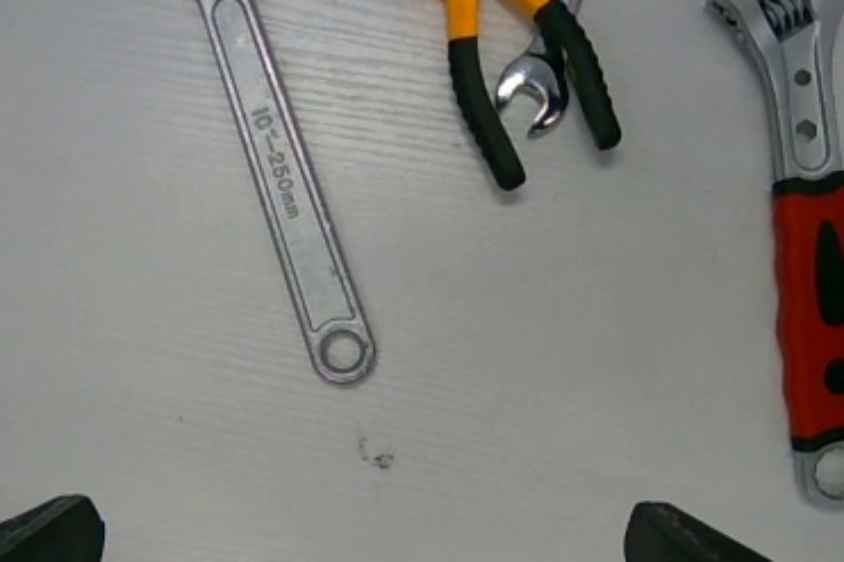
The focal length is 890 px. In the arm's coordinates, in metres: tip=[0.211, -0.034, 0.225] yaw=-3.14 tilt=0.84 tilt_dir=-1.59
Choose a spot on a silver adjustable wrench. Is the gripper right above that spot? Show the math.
Silver adjustable wrench: at (269, 130)
Where the gripper would land: (372, 435)
Gap right in the image ≈ -0.041 m
Gap up in the image ≈ 0.120 m
Image right, in the arm's axes = (cos(yaw), sin(yaw)) = (cos(-3.14), sin(-3.14)) = (-1.000, -0.002)
Image up, in the arm's axes = (-sin(yaw), cos(yaw)) = (0.002, -1.000)
Move = gap right · image right + gap up · image up = -0.041 · (-1.000, -0.002) + 0.120 · (0.002, -1.000) = (0.041, -0.120) m
Target = tip + move = (0.211, -0.034) + (0.041, -0.120) = (0.252, -0.154) m
Length of the move = √(0.041² + (-0.120)²) = 0.127 m
Lined up (within 0.02 m)? 0.127 ≥ 0.02, so no
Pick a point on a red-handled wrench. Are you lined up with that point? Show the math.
Red-handled wrench: at (815, 176)
Where the gripper would land: (372, 435)
Gap right in the image ≈ 0.171 m
Gap up in the image ≈ 0.102 m
Image right, in the arm's axes = (cos(yaw), sin(yaw)) = (cos(-3.14), sin(-3.14)) = (-1.000, -0.002)
Image up, in the arm's axes = (-sin(yaw), cos(yaw)) = (0.002, -1.000)
Move = gap right · image right + gap up · image up = 0.171 · (-1.000, -0.002) + 0.102 · (0.002, -1.000) = (-0.171, -0.102) m
Target = tip + move = (0.211, -0.034) + (-0.171, -0.102) = (0.040, -0.136) m
Length of the move = √((-0.171)² + (-0.102)²) = 0.199 m
Lined up (within 0.02 m)? 0.199 ≥ 0.02, so no
